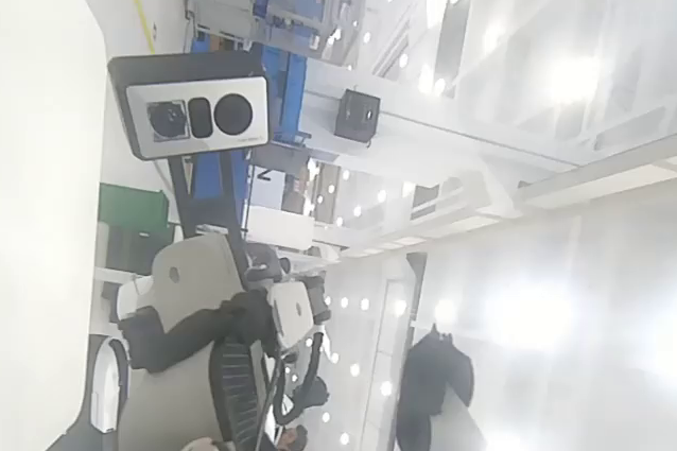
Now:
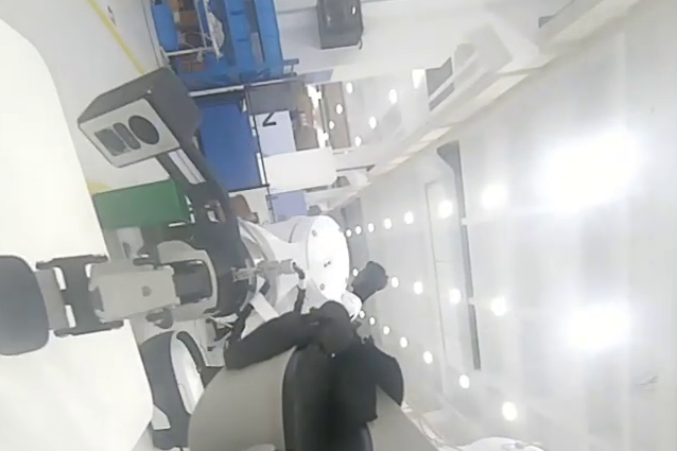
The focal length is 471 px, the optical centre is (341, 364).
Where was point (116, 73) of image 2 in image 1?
hidden
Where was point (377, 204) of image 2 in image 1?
[339, 282]
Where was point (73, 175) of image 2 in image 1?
[93, 160]
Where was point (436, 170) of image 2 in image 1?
[401, 271]
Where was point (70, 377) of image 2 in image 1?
[20, 354]
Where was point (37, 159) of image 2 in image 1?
[69, 133]
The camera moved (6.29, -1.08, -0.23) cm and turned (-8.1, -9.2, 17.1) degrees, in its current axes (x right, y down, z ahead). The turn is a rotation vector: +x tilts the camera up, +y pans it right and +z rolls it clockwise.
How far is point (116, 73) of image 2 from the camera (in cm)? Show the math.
Same point in image 1: hidden, so can't triangulate
Estimated depth: about 351.0 cm
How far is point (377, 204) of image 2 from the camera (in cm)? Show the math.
Same point in image 1: (339, 282)
Lens distortion: small
Without the rotation = (339, 282) rotated by (8.1, 9.2, -17.1) degrees = (380, 204)
Disparity in x = 380 - 377 = 3 px, too small to triangulate
Estimated depth: about 664.4 cm
